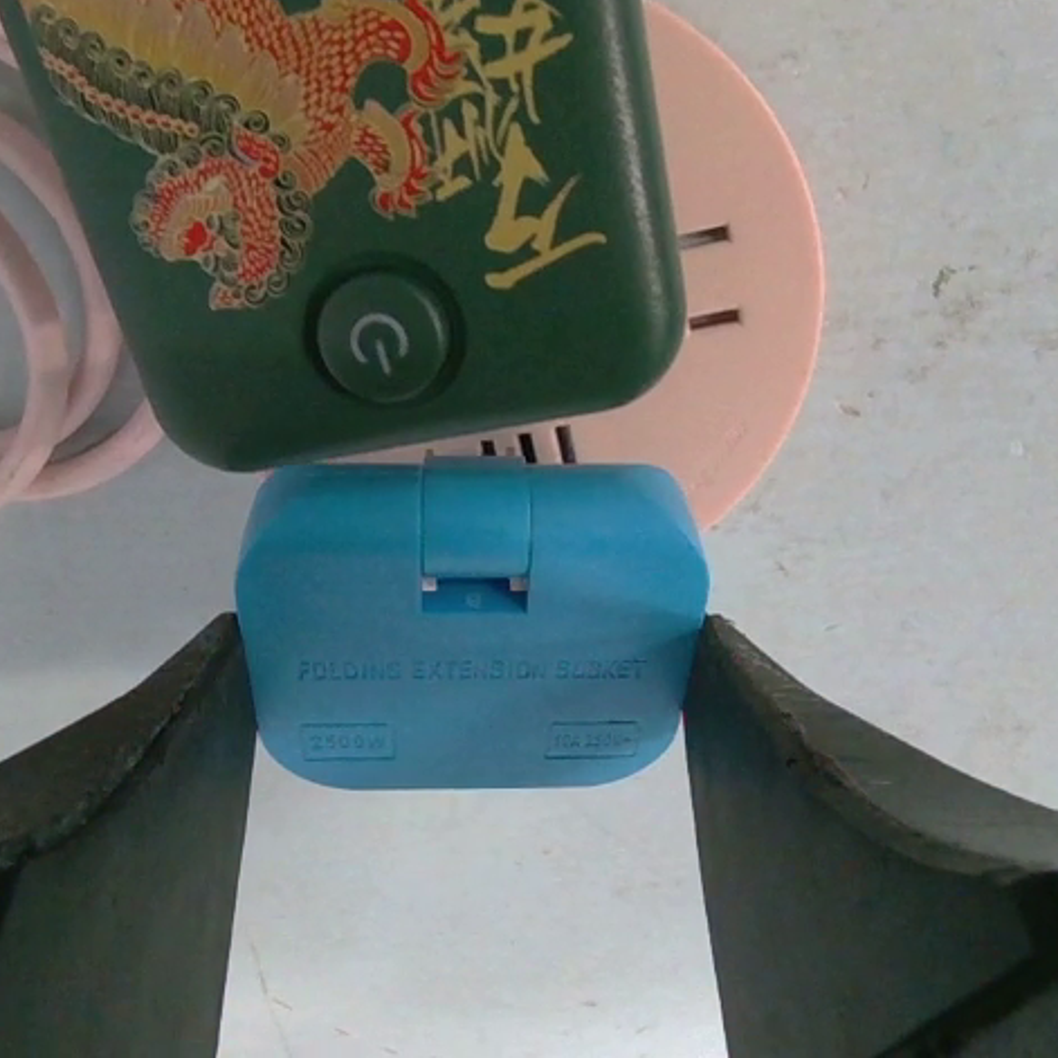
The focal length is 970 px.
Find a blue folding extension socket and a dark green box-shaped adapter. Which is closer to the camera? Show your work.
Blue folding extension socket: pixel (472, 591), depth ≈ 13.4 cm
Dark green box-shaped adapter: pixel (360, 149), depth ≈ 8.6 cm
Depths: 8.6 < 13.4
Answer: dark green box-shaped adapter
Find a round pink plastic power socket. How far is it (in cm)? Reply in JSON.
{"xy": [704, 427], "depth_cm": 15.7}
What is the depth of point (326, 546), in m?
0.13
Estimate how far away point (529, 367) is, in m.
0.09
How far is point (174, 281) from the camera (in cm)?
9.4
